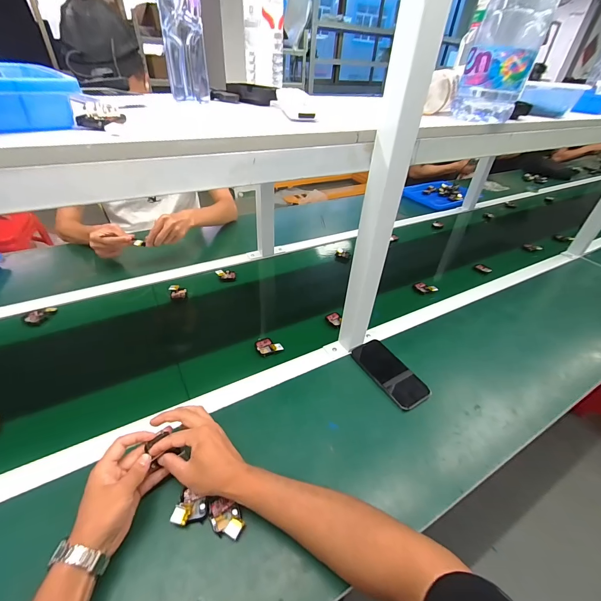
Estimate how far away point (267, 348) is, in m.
0.647
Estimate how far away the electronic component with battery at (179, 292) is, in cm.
78.3
